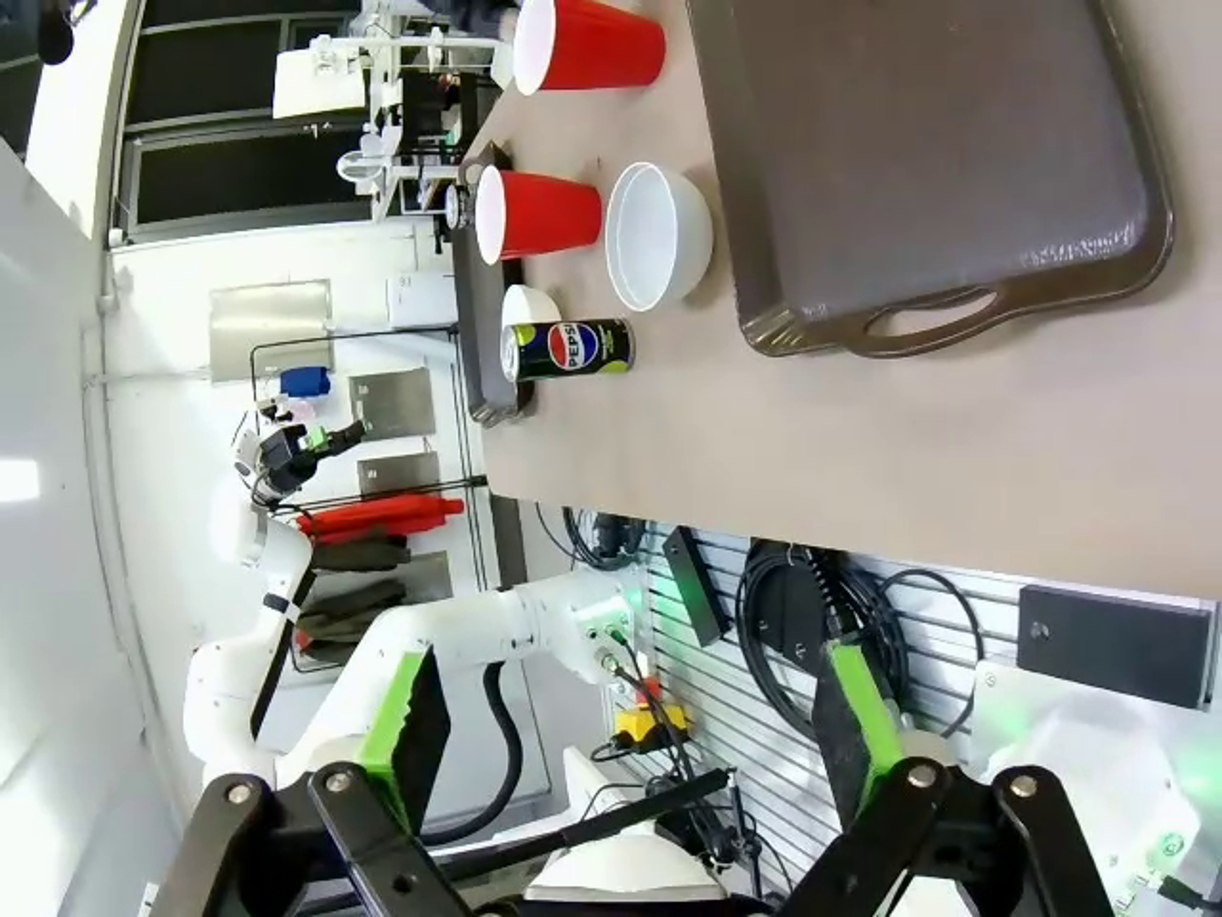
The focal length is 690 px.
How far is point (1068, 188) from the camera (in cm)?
23.5
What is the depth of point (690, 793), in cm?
69.1
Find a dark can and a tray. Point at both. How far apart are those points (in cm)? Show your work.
Dark can: pixel (558, 348), depth ~ 60.3 cm
Tray: pixel (936, 153), depth ~ 29.6 cm
Gap across the image ~ 21.6 cm
Depth gap = 60.3 - 29.6 = 30.7 cm
Straight-line distance = sqrt(gap across the image**2 + depth gap**2) = sqrt(21.6**2 + 30.7**2) = 37.5 cm
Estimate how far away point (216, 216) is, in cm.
335.6
